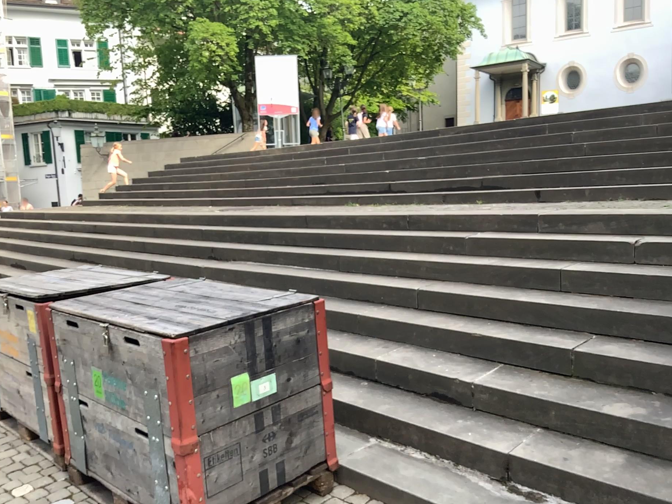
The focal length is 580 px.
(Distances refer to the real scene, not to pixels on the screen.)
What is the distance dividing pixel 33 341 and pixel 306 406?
187 cm

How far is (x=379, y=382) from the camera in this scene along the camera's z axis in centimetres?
351

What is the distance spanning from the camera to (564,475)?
7.91 ft

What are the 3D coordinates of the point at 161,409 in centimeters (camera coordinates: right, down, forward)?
(-72, 65, 241)

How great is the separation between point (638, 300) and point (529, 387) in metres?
0.89

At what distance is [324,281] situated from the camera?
4.85 metres

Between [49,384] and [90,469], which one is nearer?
[90,469]

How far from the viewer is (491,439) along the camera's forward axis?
2735 millimetres

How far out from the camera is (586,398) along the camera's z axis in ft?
9.18

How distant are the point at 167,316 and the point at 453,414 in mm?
1543

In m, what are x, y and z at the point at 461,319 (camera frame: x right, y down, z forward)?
(0.81, 0.44, 3.78)

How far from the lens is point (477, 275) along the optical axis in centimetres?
423

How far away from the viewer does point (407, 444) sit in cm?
297

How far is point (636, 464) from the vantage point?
2386mm

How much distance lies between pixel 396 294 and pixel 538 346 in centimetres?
124

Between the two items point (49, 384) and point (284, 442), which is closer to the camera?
point (284, 442)

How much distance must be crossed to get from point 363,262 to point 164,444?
2.83 metres

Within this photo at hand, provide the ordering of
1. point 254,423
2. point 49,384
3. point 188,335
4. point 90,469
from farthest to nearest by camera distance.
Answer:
1. point 49,384
2. point 90,469
3. point 254,423
4. point 188,335

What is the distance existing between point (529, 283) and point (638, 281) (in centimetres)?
67

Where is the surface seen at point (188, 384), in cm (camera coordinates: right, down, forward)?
(-57, 51, 225)

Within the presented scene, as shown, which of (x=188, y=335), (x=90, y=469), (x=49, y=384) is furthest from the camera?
(x=49, y=384)

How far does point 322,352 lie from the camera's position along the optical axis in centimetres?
271
